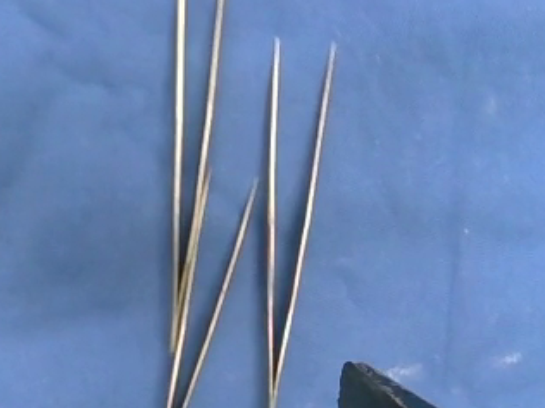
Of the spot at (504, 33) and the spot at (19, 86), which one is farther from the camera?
The spot at (504, 33).
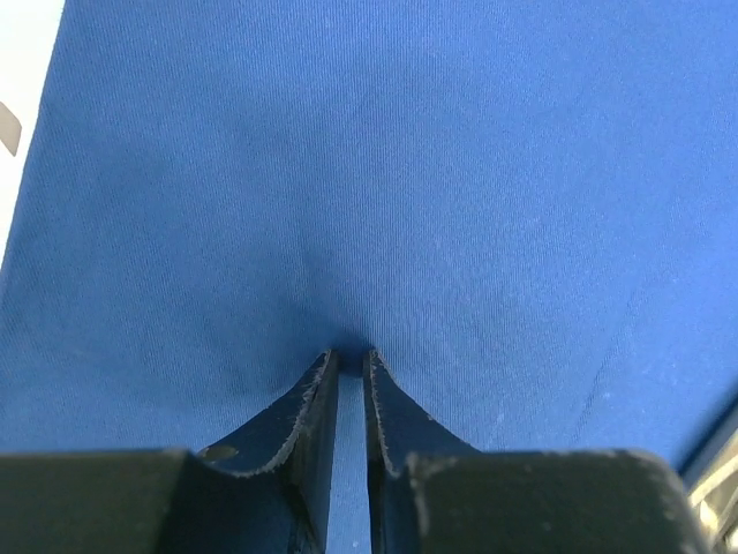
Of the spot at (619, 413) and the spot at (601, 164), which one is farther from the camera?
The spot at (619, 413).
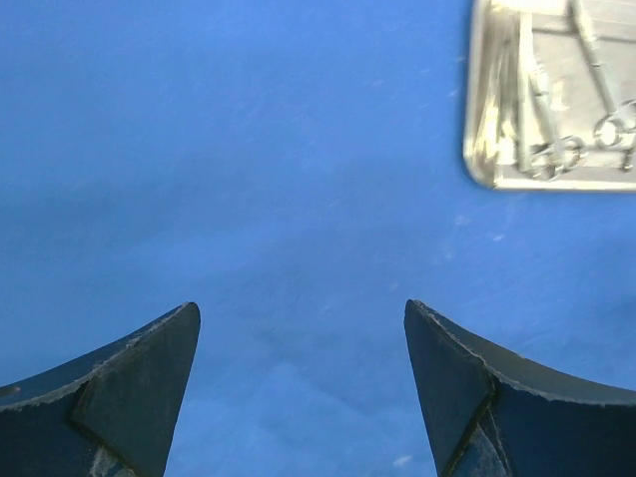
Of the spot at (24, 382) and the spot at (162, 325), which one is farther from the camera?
The spot at (162, 325).
